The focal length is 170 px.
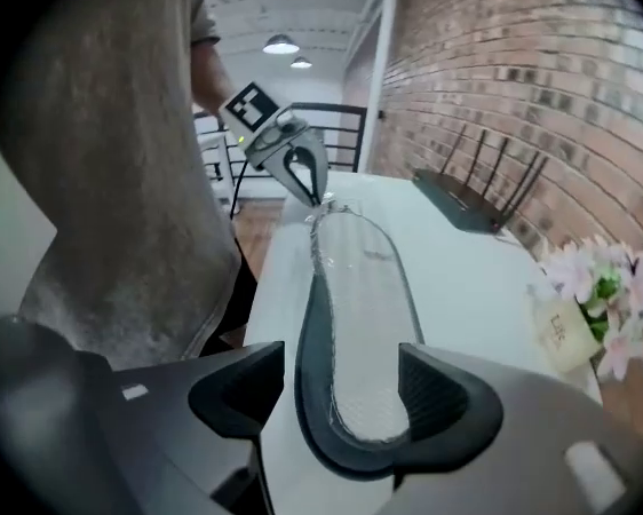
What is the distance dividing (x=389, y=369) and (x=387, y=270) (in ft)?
0.403

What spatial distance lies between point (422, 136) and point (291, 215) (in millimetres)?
952

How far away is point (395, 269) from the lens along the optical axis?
22.1 cm

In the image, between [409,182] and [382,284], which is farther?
[409,182]

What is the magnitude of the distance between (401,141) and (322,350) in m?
1.340

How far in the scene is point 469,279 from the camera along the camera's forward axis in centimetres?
21.0

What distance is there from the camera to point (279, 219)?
29.0 cm

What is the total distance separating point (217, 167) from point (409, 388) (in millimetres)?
2357

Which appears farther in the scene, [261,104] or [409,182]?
[409,182]

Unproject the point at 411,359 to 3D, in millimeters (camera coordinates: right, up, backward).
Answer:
(43, -50, -70)

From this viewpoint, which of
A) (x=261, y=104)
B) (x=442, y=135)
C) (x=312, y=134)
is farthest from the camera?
(x=442, y=135)

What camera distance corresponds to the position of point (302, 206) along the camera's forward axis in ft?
1.052

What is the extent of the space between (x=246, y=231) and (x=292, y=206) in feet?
3.973

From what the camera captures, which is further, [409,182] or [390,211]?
[409,182]

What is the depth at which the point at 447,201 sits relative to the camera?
1.040 ft

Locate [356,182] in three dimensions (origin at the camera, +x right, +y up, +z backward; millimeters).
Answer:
(87, 193, -418)

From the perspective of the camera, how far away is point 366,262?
0.229m

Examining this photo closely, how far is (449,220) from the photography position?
0.318 meters

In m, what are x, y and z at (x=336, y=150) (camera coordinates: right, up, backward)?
(0.146, 1.131, -1.652)

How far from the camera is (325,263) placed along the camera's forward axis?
0.225 metres

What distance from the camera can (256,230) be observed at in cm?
139.4

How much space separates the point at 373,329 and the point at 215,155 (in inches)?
91.26

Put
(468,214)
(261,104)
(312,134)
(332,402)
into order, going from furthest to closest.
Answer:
1. (468,214)
2. (312,134)
3. (261,104)
4. (332,402)
